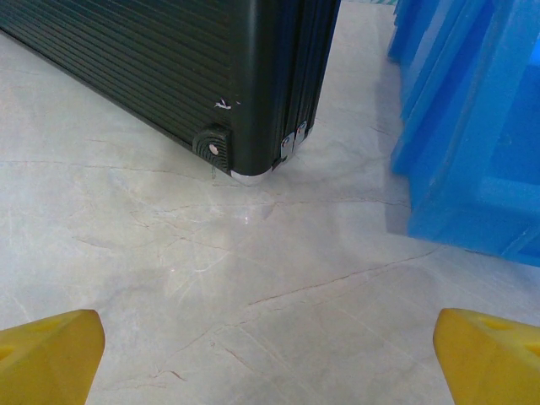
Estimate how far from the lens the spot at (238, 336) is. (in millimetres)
around 140 mm
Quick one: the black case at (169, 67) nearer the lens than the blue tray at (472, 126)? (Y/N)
N
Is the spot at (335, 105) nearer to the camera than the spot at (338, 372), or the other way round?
the spot at (338, 372)
